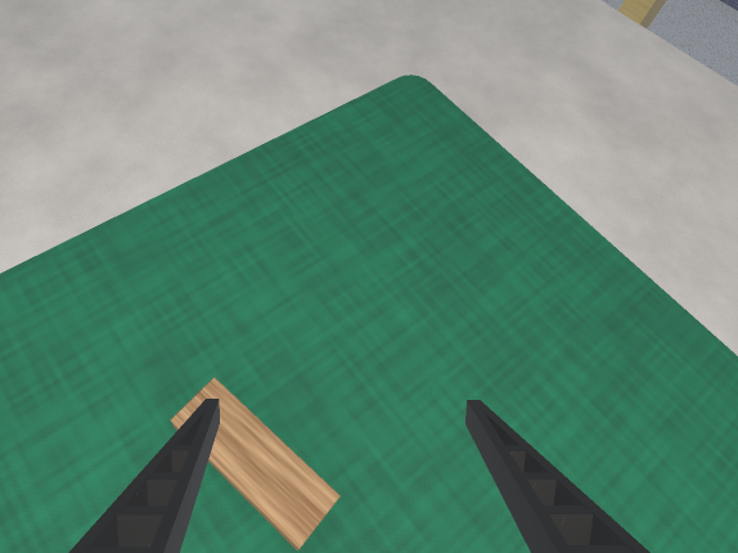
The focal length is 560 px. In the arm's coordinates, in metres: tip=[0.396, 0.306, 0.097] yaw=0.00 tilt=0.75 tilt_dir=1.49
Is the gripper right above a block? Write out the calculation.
Block: at (264, 467)
Going straight down, the gripper lands at: (316, 467)
Error right in the image ≈ -0.022 m
Error up in the image ≈ -0.003 m
Image right, in the arm's axes = (cos(yaw), sin(yaw)) = (cos(0.00), sin(0.00)) = (1.000, 0.000)
Image up, in the arm's axes = (-sin(yaw), cos(yaw)) = (0.000, 1.000)
Move = error right × image right + error up × image up = -0.022 × (1.000, 0.000) + (-0.003) × (0.000, 1.000) = (-0.022, -0.003) m
Goal = tip + move = (0.396, 0.306) + (-0.022, -0.003) = (0.374, 0.303) m
Length of the move = √((-0.022)² + (-0.003)²) = 0.022 m
Lined up (within 0.02 m)? 0.022 ≥ 0.02, so no
